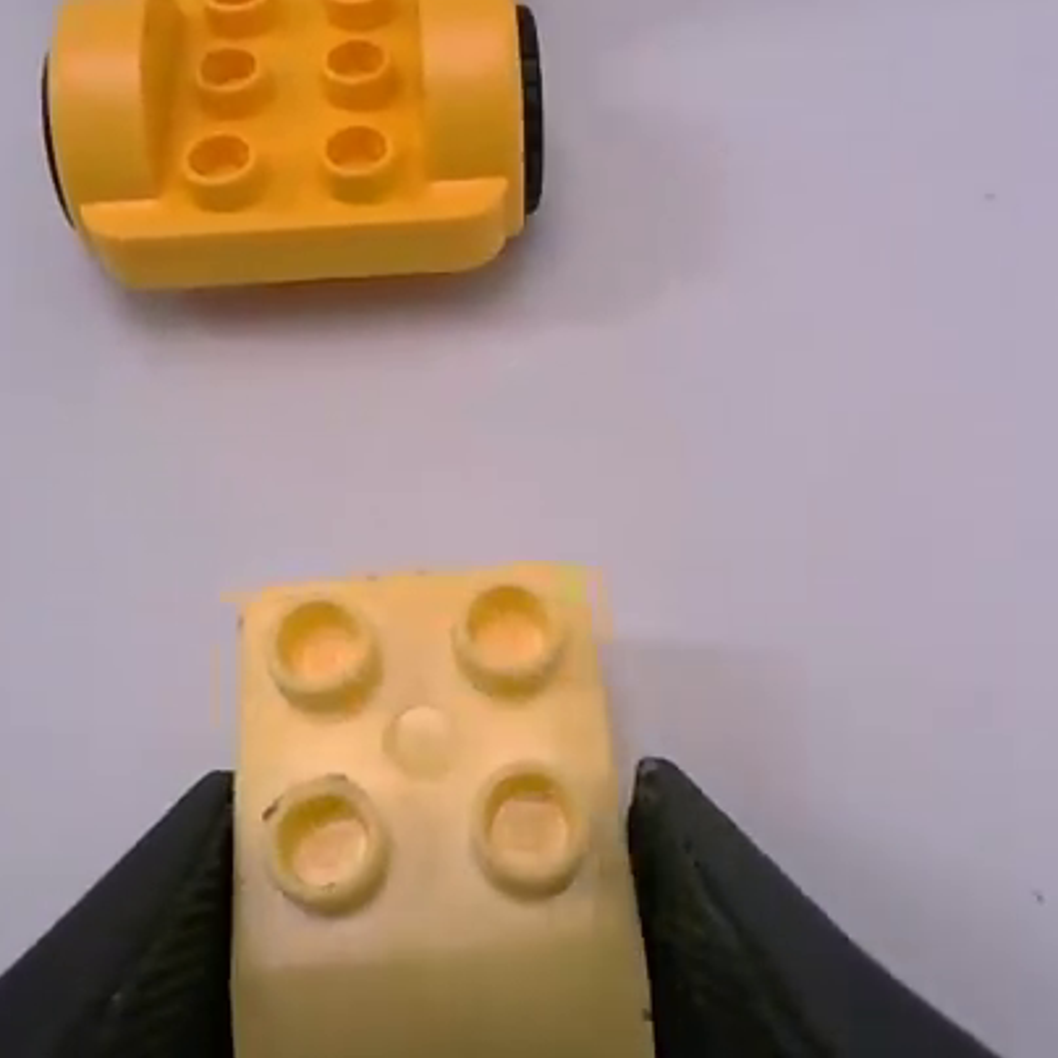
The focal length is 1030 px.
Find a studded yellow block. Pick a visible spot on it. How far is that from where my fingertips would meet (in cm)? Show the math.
Where the fingertips would meet: at (440, 823), depth ≈ 9.5 cm
Studded yellow block: at (438, 912), depth ≈ 8.2 cm
Ahead = object depth − fingertip depth = 8.2 − 9.5 = -1.3 cm
Right of the fingertips ≈ 0.0 cm
Down from the fingertips ≈ 0.3 cm
Distance = √(ahead² + right² + down²) = √((-1.3)² + 0.0² + 0.3²) = 1.3 cm
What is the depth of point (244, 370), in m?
0.134
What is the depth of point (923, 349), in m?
0.131
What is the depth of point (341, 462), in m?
0.126
